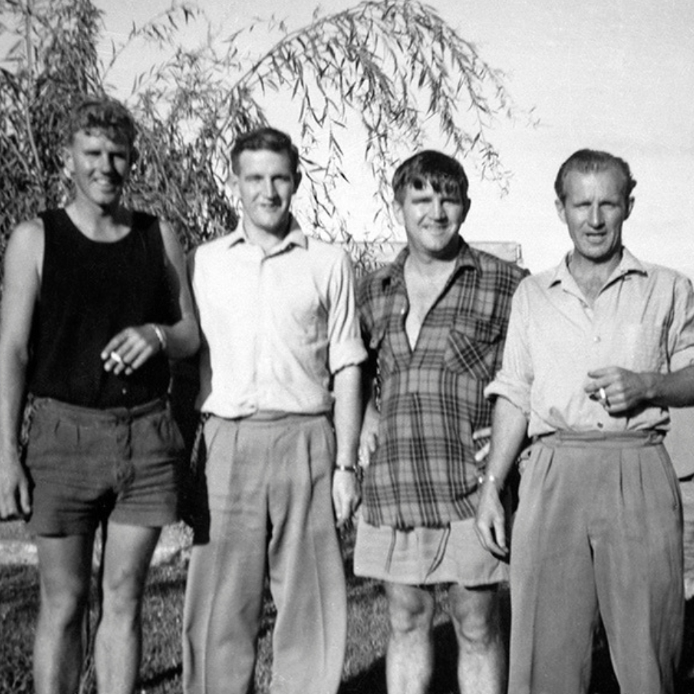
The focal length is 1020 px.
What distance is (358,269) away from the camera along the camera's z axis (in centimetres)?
474

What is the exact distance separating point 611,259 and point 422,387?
2.77 feet

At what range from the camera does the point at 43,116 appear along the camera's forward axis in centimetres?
411

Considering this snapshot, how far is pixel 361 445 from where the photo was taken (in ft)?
13.2

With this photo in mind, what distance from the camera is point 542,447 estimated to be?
139 inches

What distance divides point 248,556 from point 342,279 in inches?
42.8

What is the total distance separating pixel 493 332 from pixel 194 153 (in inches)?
57.6

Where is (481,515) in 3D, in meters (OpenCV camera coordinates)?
(0.48, 0.61, 3.68)

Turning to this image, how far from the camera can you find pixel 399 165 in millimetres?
4082

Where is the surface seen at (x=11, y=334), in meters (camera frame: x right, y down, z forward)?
(-1.10, -0.04, 3.36)

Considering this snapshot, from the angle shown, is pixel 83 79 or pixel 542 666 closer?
pixel 542 666

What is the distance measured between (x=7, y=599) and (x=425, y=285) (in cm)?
438

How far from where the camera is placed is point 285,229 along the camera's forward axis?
3.89 m

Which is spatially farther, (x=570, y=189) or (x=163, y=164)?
(x=163, y=164)

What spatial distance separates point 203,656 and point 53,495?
2.97 ft

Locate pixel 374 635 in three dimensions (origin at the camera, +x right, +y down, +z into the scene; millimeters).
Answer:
(161, 1714, 6098)

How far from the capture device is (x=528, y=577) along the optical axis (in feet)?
11.5

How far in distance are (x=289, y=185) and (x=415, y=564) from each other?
1.49 meters

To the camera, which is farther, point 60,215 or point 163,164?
point 163,164

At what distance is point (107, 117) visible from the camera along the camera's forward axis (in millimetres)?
3502

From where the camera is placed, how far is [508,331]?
3.68m
